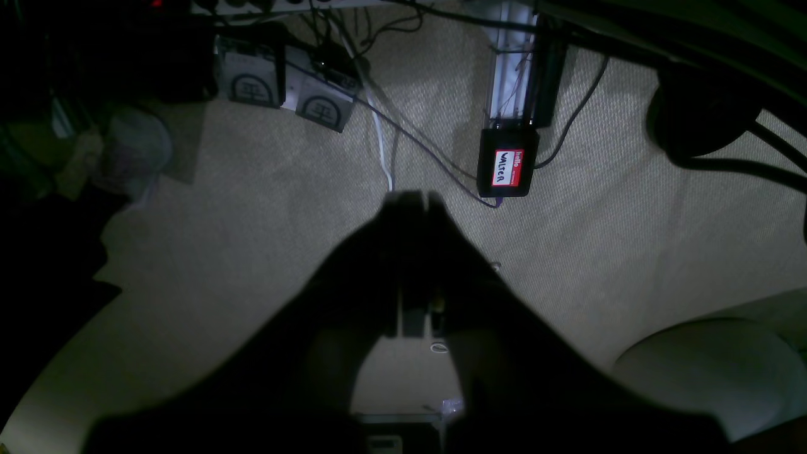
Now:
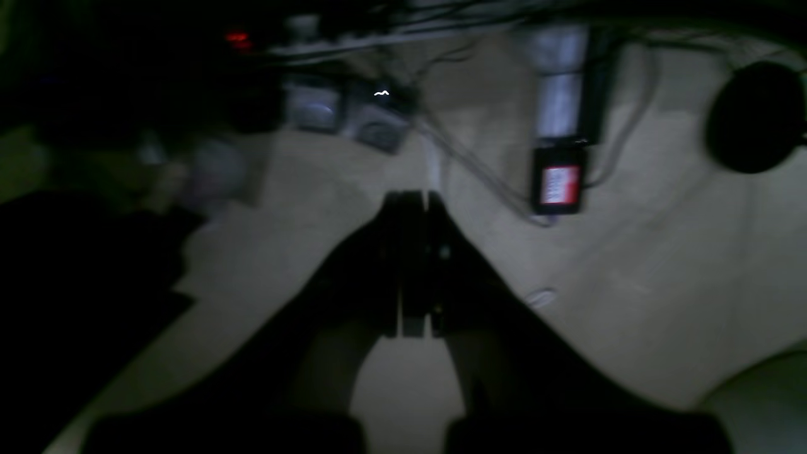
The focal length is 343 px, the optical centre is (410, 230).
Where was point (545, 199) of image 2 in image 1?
[494, 181]
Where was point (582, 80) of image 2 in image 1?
[535, 60]
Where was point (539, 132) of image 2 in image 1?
[491, 112]
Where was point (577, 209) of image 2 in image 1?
[524, 191]
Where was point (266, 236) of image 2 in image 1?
[204, 214]
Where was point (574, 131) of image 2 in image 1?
[524, 113]
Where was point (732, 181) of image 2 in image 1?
[668, 164]
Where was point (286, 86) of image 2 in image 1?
[217, 50]
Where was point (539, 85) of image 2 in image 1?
[491, 62]
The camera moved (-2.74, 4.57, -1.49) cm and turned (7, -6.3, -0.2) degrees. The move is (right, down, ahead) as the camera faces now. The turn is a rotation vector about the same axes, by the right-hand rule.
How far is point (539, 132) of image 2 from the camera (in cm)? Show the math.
In image 1: (491, 112)
Lens distortion: small
Without the rotation = (491, 112) rotated by (-7, 6.3, 0.2) degrees = (529, 155)
Shift in y = 155 − 132 = 23 px
Pixels from centre = 155 − 230 = -75 px
Depth = (focal length × move down − pixels from centre × move ahead) / shift = (343 × 4.57 − (-75) × (-1.49)) / 23 = (1567.51 − 111.75) / 23 = 1455.76 / 23 = 63.3 cm
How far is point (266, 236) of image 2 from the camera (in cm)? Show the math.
In image 1: (204, 214)
Lens distortion: small
Without the rotation = (204, 214) rotated by (-7, 6.3, 0.2) degrees = (252, 255)
Shift in y = 255 − 236 = 19 px
Pixels from centre = 255 − 230 = 25 px
Depth = (focal length × move down − pixels from centre × move ahead) / shift = (343 × 4.57 − 25 × (-1.49)) / 19 = (1567.51 − (-37.25)) / 19 = 1604.76 / 19 = 84.5 cm
